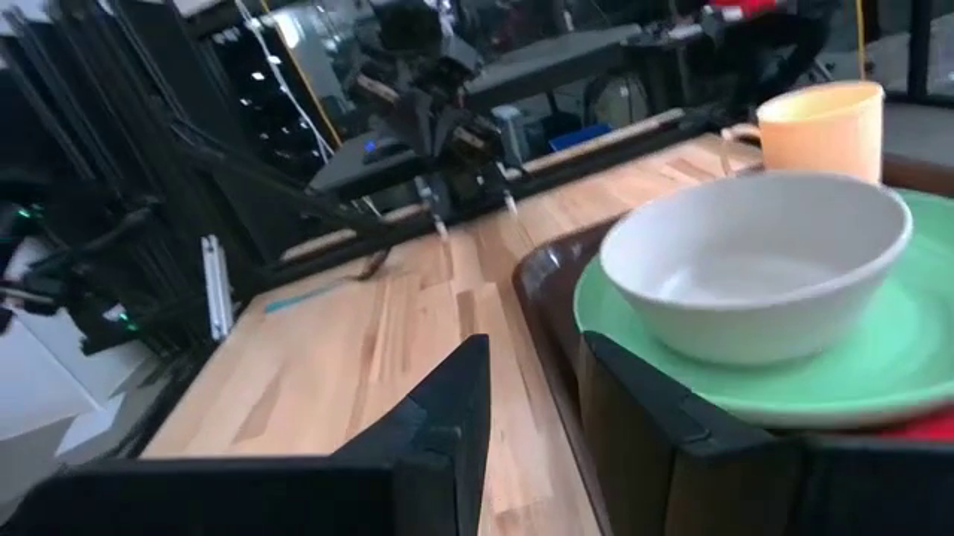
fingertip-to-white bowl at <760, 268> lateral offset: Right: 194 mm.
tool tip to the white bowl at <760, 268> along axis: 237 mm.
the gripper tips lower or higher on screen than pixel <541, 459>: Higher.
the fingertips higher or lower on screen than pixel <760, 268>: Lower.
